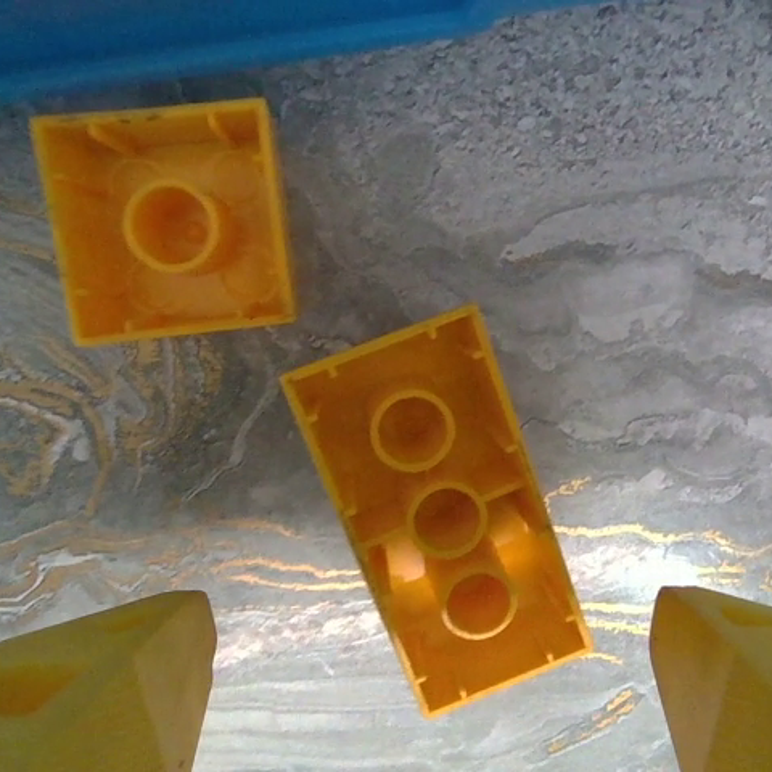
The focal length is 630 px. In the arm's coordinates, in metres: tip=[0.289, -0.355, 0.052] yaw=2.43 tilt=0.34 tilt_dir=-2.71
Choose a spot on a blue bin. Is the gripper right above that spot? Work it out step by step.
Blue bin: pixel (142, 39)
Spot straight below the gripper: (416, 580)
Gap right in the picture ≈ -0.036 m
Gap up in the picture ≈ 0.080 m
Picture right, in the arm's axes = (cos(yaw), sin(yaw)) = (cos(2.43), sin(2.43)) = (-0.757, 0.653)
Picture up, in the arm's axes = (-sin(yaw), cos(yaw)) = (-0.653, -0.757)
Move = gap right · picture right + gap up · picture up = -0.036 · (-0.757, 0.653) + 0.080 · (-0.653, -0.757) = (-0.025, -0.084) m
Goal = tip + move = (0.289, -0.355) + (-0.025, -0.084) = (0.264, -0.439) m
Distance to move = √((-0.025)² + (-0.084)²) = 0.088 m
Lined up (within 0.02 m)? 0.088 ≥ 0.02, so no
